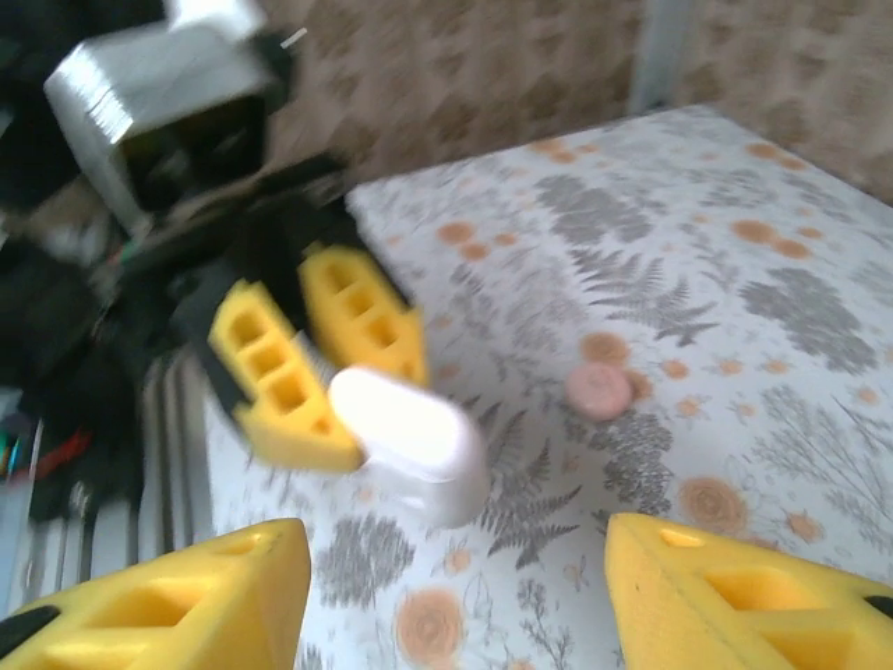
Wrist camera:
Operator: Would a sideways shift to the camera's right take the gripper toward or away from the pink disc? Return JSON.
Robot: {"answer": "toward"}
Operator: Which way must the camera pan, left or right, for the pink disc to arrive at the middle of the frame? Return JSON.
Robot: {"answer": "right"}
